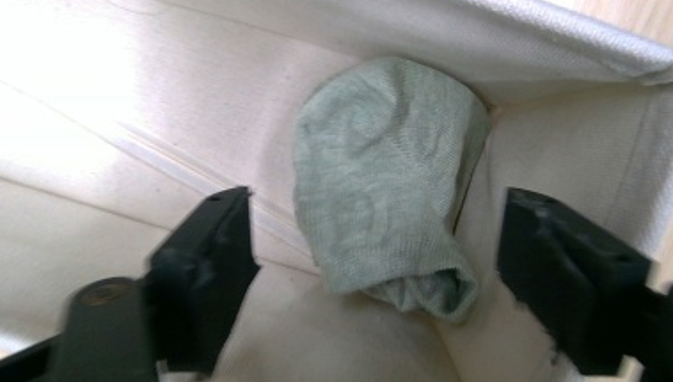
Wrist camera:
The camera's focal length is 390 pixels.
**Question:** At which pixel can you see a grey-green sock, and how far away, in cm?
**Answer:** 384,183, 11.9 centimetres

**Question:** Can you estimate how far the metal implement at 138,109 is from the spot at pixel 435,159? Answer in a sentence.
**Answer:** I can't answer that: there isn't a metal implement in the photo.

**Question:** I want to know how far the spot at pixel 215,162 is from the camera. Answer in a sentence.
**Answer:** The spot at pixel 215,162 is at a depth of 17.5 centimetres.

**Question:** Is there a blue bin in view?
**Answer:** no

